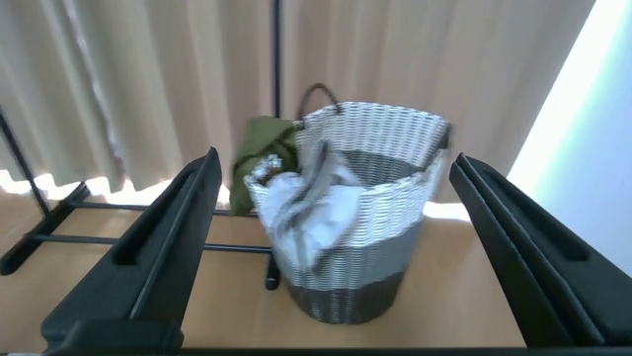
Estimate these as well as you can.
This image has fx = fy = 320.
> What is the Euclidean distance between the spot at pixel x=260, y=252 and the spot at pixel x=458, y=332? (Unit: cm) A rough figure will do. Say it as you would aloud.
fifty-four centimetres
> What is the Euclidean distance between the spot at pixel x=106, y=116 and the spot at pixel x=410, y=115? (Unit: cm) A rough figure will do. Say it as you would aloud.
eighty-nine centimetres
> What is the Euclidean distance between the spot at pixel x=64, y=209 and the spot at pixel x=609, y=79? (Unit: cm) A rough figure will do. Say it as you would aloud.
one hundred fifty-six centimetres
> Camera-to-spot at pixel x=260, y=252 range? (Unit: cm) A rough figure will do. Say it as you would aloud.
ninety-one centimetres
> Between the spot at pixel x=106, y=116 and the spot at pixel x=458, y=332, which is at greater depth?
the spot at pixel x=106, y=116
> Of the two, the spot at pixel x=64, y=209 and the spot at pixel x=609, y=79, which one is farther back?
the spot at pixel x=64, y=209
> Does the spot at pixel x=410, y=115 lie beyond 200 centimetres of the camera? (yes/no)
no
